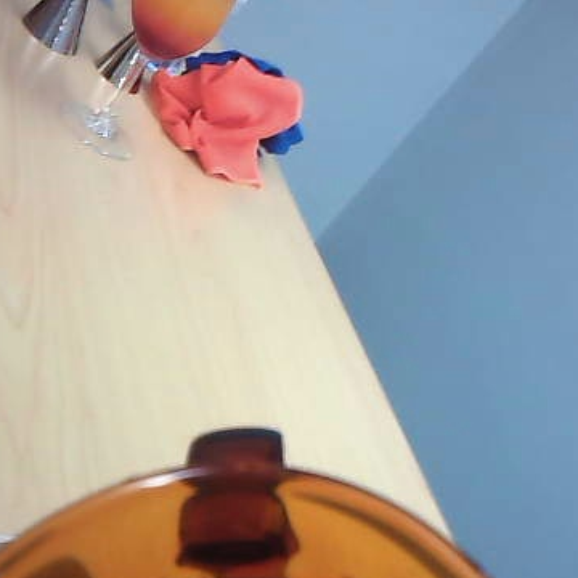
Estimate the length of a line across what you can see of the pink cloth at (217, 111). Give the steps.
Physical size ≈ 14.5 cm
Edges: (151, 81), (271, 136)
Size in the image = √((271 − 151)² + (136 − 81)²) = 132 px
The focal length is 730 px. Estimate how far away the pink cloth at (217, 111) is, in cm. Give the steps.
Distance from the camera = focal length × physical size / size in the image = 730 × 14.5 / 132 = 80.2 cm
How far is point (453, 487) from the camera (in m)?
1.96
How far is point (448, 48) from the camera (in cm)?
219.8
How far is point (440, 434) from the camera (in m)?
2.02
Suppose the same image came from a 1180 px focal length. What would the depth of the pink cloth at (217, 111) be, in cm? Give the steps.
Distance from the camera = focal length × physical size / size in the image = 1180 × 14.5 / 132 = 129.6 cm
